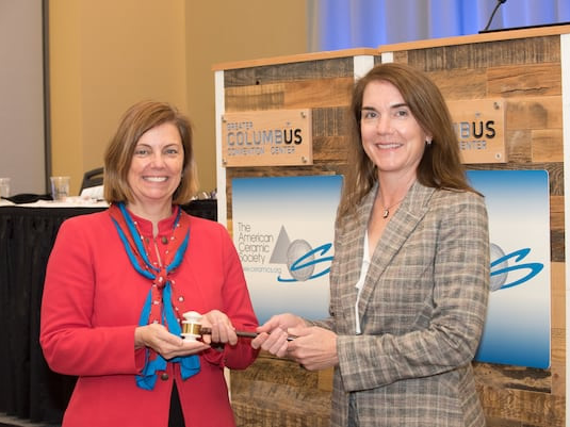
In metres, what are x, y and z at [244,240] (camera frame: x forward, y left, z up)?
(3.20, 0.15, -0.10)

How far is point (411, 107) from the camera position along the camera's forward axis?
187 cm

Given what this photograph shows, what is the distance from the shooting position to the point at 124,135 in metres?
2.14

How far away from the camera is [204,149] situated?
6.99m

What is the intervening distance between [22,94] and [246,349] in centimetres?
494

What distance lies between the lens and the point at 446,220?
5.86 feet

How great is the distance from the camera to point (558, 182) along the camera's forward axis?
2.57 meters

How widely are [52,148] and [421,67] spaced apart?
14.8ft

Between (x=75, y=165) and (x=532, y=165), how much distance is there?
459cm

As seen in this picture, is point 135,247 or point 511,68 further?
point 511,68

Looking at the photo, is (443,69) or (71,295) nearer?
(71,295)

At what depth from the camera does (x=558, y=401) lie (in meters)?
2.58

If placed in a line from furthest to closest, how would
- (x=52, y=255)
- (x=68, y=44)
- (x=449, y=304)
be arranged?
(x=68, y=44)
(x=52, y=255)
(x=449, y=304)

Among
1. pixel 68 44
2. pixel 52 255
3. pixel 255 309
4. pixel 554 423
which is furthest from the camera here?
pixel 68 44

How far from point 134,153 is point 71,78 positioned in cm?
463

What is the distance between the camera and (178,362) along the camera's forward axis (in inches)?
81.0

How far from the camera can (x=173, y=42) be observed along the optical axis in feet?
23.5

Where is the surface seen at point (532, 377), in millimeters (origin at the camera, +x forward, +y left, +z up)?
(2628, -752, -499)

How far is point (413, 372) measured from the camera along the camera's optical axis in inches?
69.1

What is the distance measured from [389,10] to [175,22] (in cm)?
217

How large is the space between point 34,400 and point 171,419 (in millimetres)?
2379

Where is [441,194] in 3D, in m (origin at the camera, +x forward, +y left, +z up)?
(1.85, -0.33, 0.04)

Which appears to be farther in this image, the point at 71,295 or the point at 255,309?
the point at 255,309
